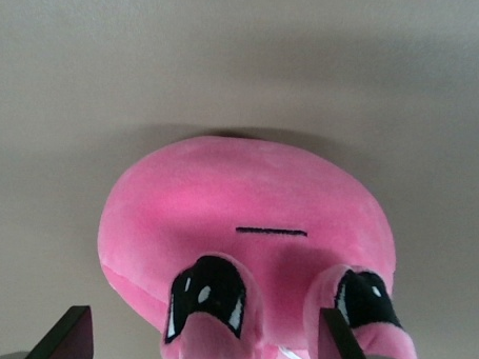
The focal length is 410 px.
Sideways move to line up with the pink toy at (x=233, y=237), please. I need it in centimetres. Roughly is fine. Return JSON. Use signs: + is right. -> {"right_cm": 1}
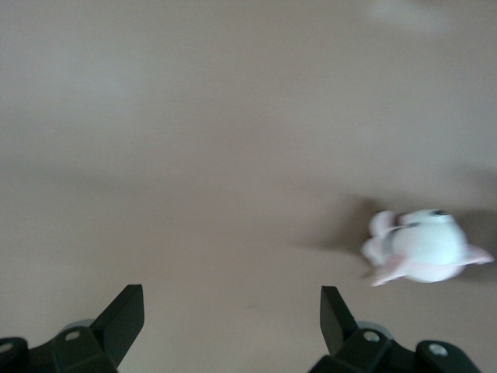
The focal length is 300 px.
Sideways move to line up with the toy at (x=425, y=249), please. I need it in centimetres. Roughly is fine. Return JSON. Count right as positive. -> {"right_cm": 27}
